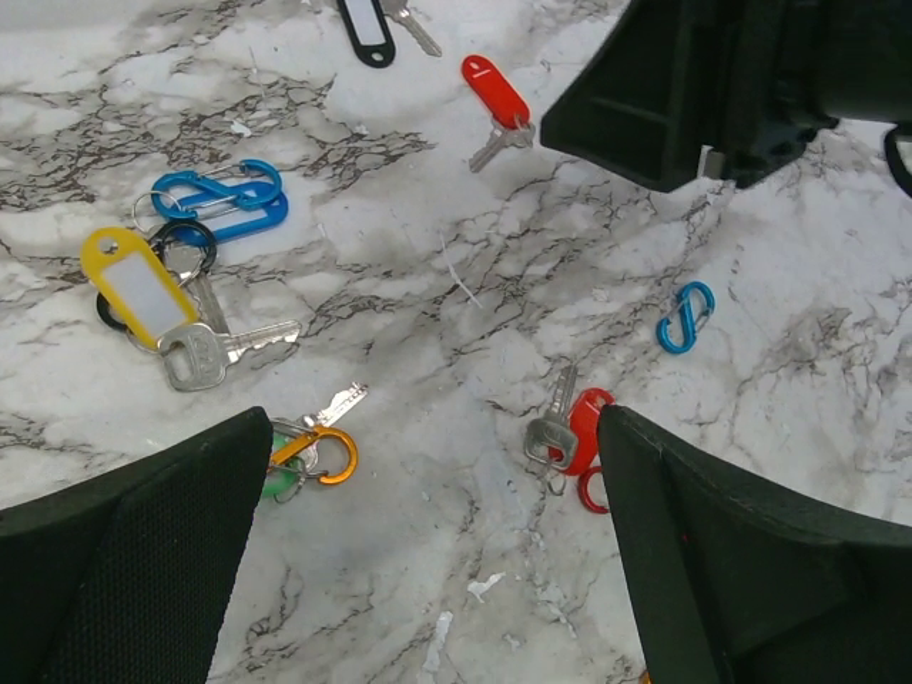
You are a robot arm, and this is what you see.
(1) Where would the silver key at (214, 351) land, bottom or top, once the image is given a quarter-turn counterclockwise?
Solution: Bottom.
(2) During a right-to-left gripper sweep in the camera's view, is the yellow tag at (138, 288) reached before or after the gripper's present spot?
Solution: After.
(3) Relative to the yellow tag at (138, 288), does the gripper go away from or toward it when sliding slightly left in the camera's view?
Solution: Toward.
